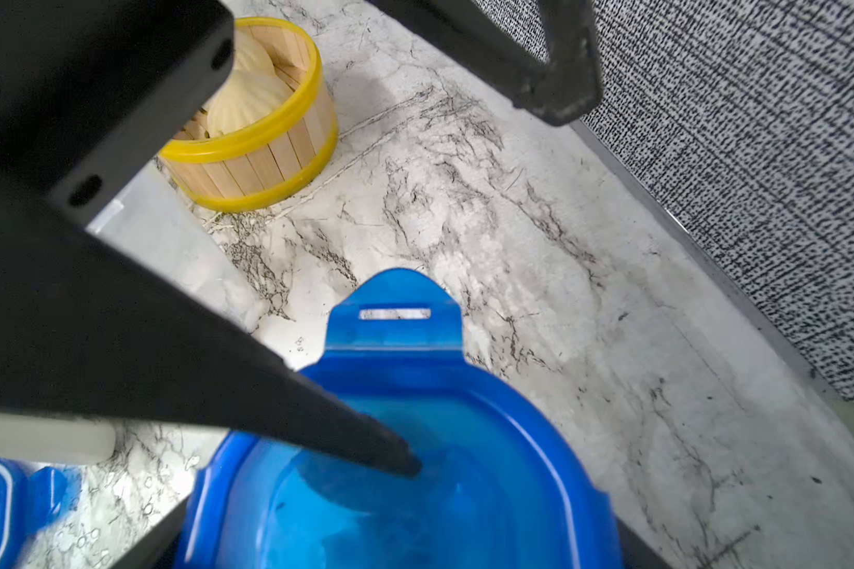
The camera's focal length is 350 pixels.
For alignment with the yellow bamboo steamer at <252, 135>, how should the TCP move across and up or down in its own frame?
It's 10.2 cm to the left and 7.6 cm up in the gripper's frame.
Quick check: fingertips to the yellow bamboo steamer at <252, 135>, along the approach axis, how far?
About 20.9 cm, forward only.
